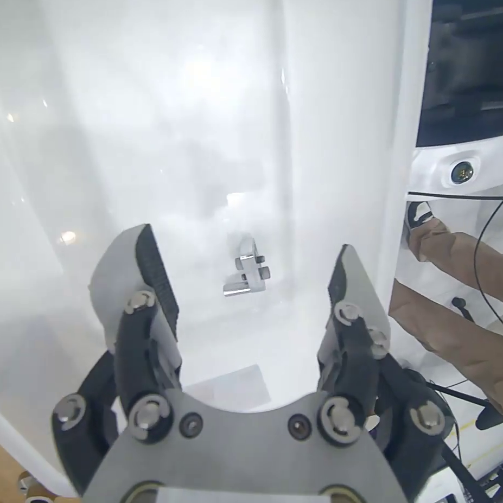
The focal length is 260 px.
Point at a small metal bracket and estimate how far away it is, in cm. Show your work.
Position in the image: (252, 274)
Endpoints: (235, 266), (267, 278)
Span in the image = √((267 − 235)² + (278 − 266)²) = 34 px
Actual span ≈ 2.7 cm
Depth = focal length × actual span ÷ span in the image = 260 × 2.7 ÷ 34 = 20.6 cm
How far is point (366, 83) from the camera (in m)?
0.17
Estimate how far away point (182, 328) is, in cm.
22.6
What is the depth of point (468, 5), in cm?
41.1
